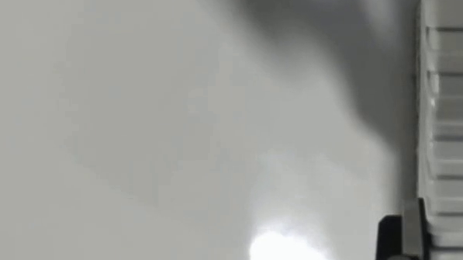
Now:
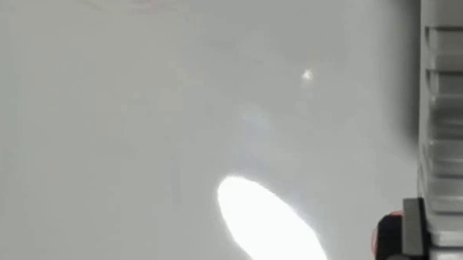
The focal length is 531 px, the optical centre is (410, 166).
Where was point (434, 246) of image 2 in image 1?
moved
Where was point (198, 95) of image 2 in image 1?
out of view
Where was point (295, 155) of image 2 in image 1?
out of view
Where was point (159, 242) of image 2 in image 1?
out of view
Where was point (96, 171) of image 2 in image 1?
out of view
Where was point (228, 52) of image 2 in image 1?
out of view
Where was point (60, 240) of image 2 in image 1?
out of view
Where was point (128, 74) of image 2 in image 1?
out of view
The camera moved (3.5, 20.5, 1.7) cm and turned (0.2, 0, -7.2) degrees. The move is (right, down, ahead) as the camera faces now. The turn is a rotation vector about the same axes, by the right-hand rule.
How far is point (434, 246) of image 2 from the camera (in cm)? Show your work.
In image 1: it moved, so can't triangulate
Depth ≈ 15.0 cm
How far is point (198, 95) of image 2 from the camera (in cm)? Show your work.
In image 1: out of view, so can't triangulate
Depth ≈ 23.6 cm
